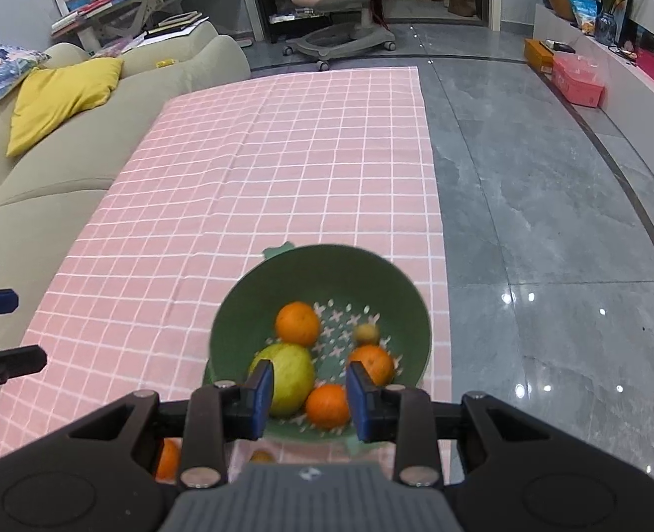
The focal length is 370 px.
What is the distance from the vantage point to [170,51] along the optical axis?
1183 millimetres

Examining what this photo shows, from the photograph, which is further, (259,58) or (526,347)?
(259,58)

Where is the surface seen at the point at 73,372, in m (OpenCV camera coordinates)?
(-0.348, 0.143, 0.411)

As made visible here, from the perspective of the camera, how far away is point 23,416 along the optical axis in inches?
14.59

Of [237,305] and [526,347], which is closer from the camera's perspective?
[237,305]

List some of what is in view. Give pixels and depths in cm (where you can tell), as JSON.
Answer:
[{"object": "yellow-green fruit", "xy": [283, 379]}, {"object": "beige sofa", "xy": [17, 185], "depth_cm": 80.3}, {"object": "loose orange", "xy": [166, 458]}, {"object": "small brown fruit", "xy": [365, 332], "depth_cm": 37.6}, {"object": "green colander bowl", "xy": [316, 253], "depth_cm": 38.1}, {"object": "yellow cushion", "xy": [62, 95], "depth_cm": 96.4}]

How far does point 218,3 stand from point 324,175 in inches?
98.21

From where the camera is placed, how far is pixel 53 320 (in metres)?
0.473

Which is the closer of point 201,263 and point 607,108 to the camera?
point 201,263

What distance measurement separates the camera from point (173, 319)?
0.444m

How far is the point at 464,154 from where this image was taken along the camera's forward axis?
1.224 m

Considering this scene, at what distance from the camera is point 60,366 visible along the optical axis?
0.419 metres

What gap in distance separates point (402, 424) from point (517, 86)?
6.515ft

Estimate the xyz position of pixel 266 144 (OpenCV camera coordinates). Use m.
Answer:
(-0.110, -0.226, 0.661)

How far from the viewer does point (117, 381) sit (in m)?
0.397

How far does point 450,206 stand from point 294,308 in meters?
0.851

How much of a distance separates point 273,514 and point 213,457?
20 mm

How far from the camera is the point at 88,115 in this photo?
3.129 feet
